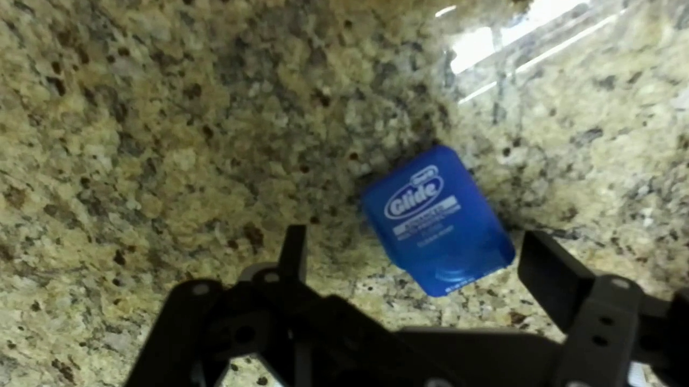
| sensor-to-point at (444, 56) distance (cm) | 13.6 |
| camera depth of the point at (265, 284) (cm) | 11.1 |
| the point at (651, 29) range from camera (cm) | 12.9 |
